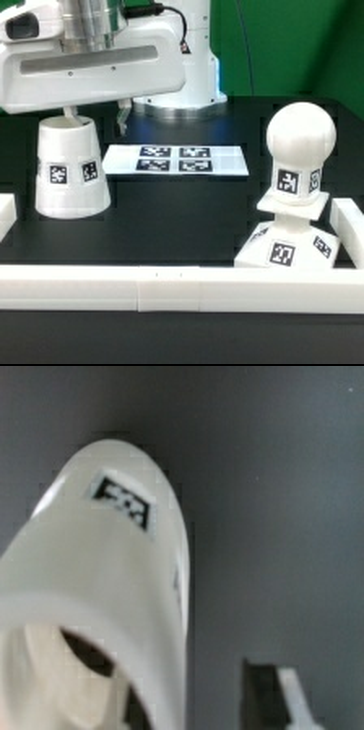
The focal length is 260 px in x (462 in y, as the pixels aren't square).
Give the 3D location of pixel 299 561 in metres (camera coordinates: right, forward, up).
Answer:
(0.076, 0.169, -0.006)

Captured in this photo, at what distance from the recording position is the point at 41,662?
0.403ft

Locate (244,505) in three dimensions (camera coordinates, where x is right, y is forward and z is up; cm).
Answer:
(3.7, 16.0, 1.4)

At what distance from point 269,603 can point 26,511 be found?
0.500ft

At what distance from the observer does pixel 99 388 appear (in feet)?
0.47

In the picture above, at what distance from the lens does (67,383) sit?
0.461 feet

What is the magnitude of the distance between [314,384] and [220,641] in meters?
0.11

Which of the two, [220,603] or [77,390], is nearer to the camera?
[77,390]

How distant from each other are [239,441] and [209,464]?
0.02 meters

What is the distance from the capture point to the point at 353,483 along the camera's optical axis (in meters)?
0.17

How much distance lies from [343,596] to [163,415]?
139 millimetres

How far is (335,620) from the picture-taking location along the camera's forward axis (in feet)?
0.58

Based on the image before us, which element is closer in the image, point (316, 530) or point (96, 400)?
point (96, 400)

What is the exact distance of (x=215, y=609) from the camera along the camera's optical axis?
0.17 m

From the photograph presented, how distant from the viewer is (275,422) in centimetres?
15.5

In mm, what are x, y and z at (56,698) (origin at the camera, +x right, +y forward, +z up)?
(-62, 125, -42)

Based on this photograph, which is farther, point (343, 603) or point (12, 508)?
point (343, 603)

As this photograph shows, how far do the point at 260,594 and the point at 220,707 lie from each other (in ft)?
0.17

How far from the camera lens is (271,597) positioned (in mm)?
171

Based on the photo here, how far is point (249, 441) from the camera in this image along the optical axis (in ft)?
0.51

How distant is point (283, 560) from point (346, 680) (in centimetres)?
7.4
